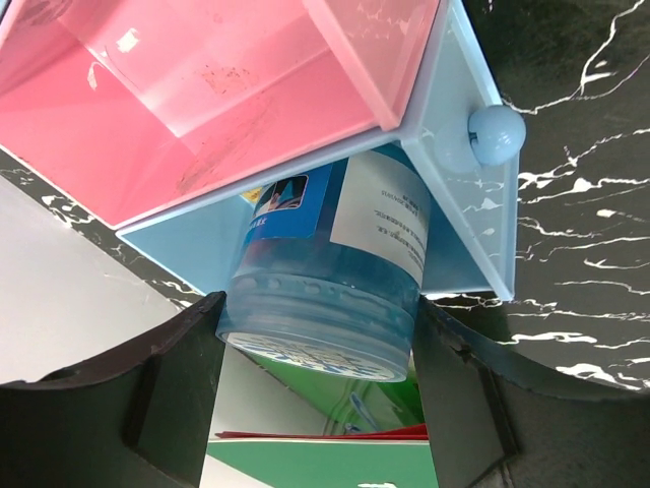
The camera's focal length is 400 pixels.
Straight-line range from the fingertips to the end light blue bin @ column 195, row 238: 4 in.
Straight-line range from the fingertips to the pink bin @ column 140, row 104: 6 in.
